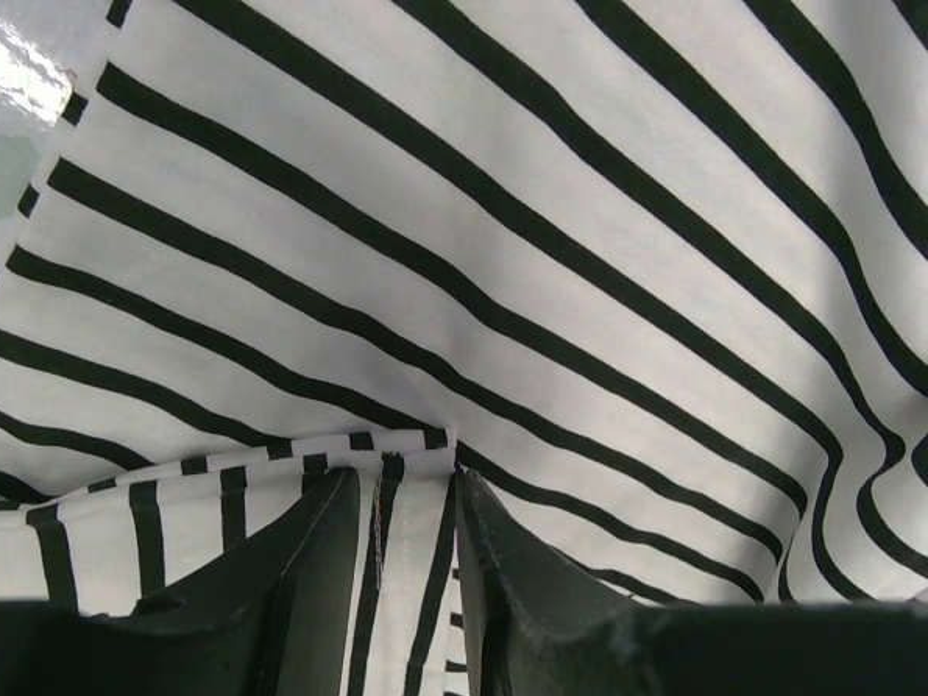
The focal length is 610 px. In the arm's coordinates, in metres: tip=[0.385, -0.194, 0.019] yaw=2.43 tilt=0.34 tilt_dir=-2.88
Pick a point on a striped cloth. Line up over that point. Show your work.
Striped cloth: pixel (607, 241)
Going straight down, the gripper lands at: (404, 475)
Error right in the picture ≈ 0.046 m
Error up in the picture ≈ 0.055 m
Picture right, in the arm's axes = (cos(yaw), sin(yaw)) = (cos(2.43), sin(2.43)) = (-0.757, 0.653)
Picture up, in the arm's axes = (-sin(yaw), cos(yaw)) = (-0.653, -0.757)
Move = error right × picture right + error up × picture up = 0.046 × (-0.757, 0.653) + 0.055 × (-0.653, -0.757) = (-0.071, -0.012) m
New position = tip + move = (0.385, -0.194) + (-0.071, -0.012) = (0.314, -0.206) m
Length of the move = √((-0.071)² + (-0.012)²) = 0.072 m
Lined up before the move (within 0.02 m)? 0.072 ≥ 0.02, so no
